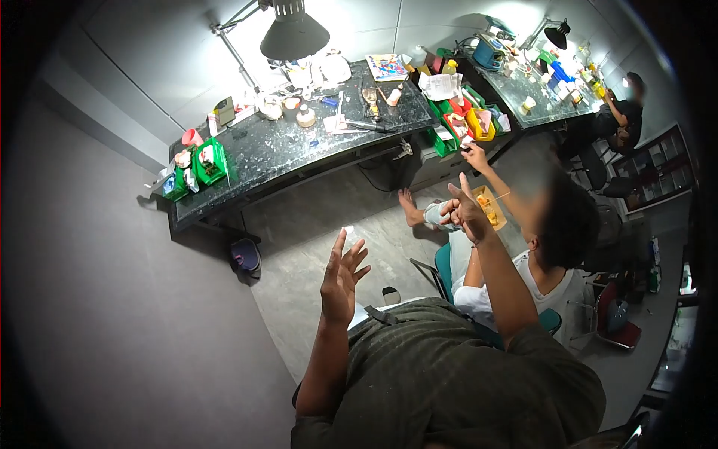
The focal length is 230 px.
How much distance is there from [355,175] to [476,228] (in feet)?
3.813

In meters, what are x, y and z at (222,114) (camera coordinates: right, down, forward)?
(-0.559, -0.513, 0.749)

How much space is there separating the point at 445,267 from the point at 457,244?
128mm

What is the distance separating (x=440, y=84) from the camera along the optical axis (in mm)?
846

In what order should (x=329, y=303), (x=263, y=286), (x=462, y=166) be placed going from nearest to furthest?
(x=329, y=303) < (x=462, y=166) < (x=263, y=286)

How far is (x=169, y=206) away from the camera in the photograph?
30.81 inches

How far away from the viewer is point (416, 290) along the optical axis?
4.628 ft

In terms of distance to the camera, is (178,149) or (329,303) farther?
(178,149)

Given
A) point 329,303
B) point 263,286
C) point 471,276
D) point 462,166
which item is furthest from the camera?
point 263,286

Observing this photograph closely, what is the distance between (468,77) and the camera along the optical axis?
1569 mm

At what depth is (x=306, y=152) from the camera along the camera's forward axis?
79.7 centimetres

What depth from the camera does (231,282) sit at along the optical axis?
1239mm

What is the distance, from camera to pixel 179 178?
0.698 meters

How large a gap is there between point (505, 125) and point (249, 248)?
1544 millimetres

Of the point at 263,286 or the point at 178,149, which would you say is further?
the point at 263,286

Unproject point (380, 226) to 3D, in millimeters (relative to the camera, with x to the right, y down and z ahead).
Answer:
(162, -65, 1463)

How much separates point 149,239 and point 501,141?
173.0cm

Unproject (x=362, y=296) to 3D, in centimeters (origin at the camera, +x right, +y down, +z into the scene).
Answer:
(4.9, 38.7, 146.7)

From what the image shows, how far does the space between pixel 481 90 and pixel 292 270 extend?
2.299 meters

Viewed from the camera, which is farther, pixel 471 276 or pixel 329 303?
pixel 471 276

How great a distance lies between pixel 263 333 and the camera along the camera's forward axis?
4.270 ft

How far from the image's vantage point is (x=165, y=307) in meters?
0.663

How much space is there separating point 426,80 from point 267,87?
28.43 inches
